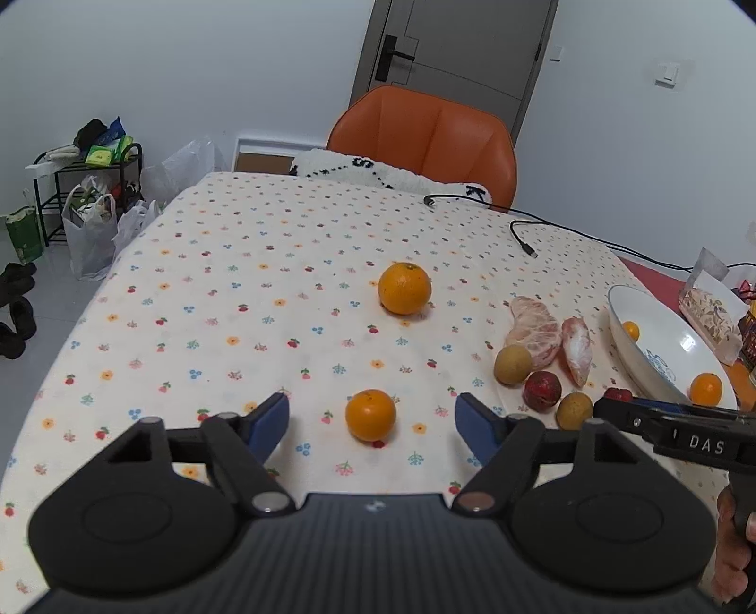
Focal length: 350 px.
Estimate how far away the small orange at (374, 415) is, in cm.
16.8
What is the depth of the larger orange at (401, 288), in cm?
25.1
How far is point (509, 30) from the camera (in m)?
1.21
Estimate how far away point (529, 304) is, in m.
0.29
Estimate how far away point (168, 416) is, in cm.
14.9
